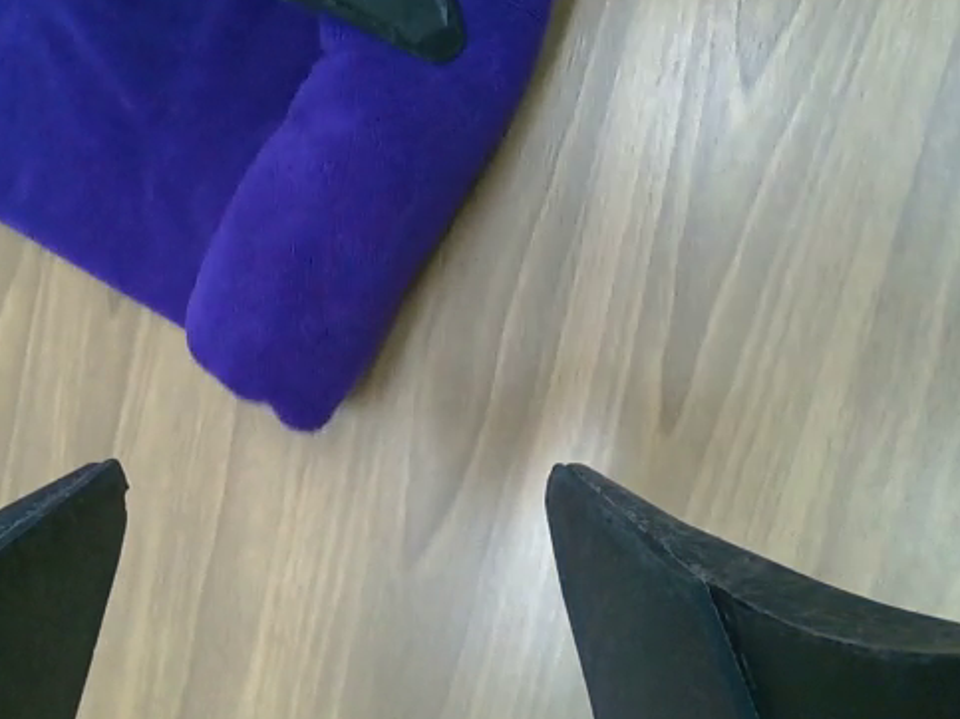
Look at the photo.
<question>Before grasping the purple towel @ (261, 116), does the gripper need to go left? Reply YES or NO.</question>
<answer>YES</answer>
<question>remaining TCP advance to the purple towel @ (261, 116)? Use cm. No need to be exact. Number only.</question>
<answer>17</answer>
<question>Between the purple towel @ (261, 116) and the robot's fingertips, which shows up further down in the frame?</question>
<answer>the robot's fingertips</answer>
